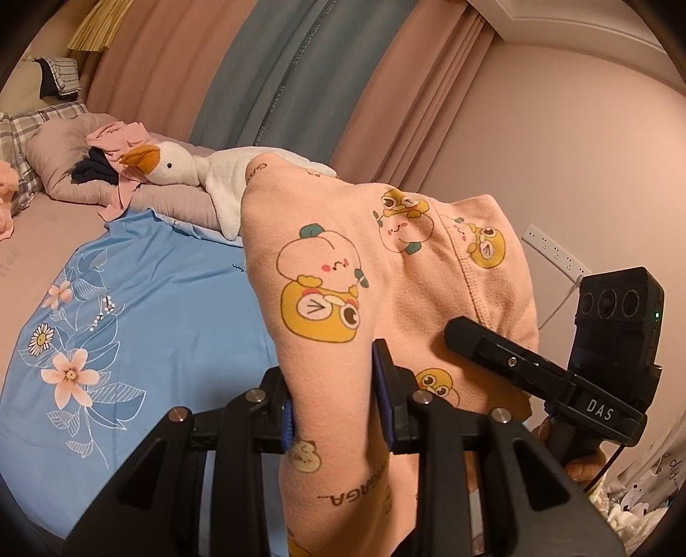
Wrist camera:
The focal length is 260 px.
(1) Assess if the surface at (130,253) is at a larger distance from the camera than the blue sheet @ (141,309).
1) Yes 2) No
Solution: 1
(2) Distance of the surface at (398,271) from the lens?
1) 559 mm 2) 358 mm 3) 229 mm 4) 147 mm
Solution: 4
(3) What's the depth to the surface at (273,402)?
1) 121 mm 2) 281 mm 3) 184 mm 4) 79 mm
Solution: 4
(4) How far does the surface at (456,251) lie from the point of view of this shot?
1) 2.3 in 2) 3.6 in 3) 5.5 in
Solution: 3
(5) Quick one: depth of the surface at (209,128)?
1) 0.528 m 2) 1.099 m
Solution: 2
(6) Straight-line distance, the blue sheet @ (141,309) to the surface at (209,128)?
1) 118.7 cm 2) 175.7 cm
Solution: 1
